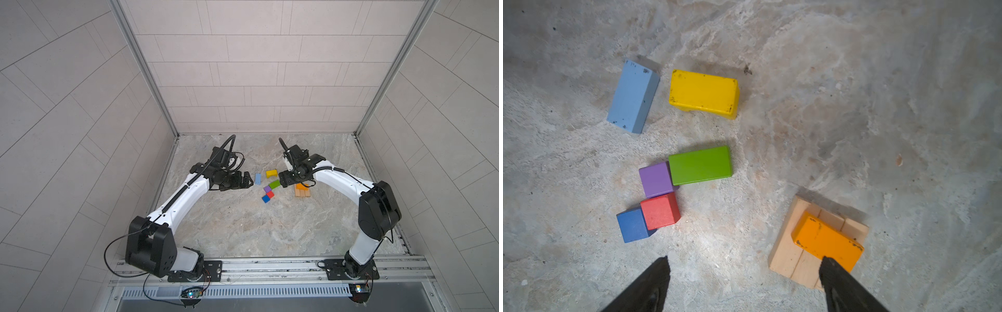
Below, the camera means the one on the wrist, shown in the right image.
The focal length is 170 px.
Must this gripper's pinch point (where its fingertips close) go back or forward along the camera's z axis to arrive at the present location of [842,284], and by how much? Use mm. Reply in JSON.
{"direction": "back", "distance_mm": 23}

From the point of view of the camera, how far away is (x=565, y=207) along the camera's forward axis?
0.200m

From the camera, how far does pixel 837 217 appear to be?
0.172 m

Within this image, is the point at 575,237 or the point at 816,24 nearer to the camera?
the point at 816,24

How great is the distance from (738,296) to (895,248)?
0.176 meters

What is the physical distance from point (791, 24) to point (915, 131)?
157mm

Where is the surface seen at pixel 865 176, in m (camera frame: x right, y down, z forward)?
(0.125, 0.008, 0.180)

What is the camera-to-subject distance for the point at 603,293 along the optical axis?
20.7 centimetres

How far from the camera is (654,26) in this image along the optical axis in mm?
178

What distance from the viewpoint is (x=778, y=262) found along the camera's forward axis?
17.8cm

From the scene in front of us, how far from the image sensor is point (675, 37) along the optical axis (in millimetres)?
178

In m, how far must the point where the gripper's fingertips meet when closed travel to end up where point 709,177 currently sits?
0.095

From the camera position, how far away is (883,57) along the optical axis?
0.169m

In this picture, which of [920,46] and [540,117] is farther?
[540,117]

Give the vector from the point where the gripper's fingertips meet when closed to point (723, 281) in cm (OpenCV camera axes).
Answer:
(-2.1, 6.9, 10.3)

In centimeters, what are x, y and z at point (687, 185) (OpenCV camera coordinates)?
(-6.2, 1.8, 19.0)

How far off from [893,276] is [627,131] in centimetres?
32.2

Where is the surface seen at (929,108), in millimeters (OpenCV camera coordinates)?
(181, -55, 171)

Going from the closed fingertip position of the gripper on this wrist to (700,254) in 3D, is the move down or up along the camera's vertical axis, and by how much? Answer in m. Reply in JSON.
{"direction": "down", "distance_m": 0.040}

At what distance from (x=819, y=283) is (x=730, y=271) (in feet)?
0.306

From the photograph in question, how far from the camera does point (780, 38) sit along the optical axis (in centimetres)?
17.3

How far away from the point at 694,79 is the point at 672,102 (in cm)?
2.7

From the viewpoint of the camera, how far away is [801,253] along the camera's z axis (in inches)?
6.95

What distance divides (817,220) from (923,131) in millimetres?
136

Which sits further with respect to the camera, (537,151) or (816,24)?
(537,151)
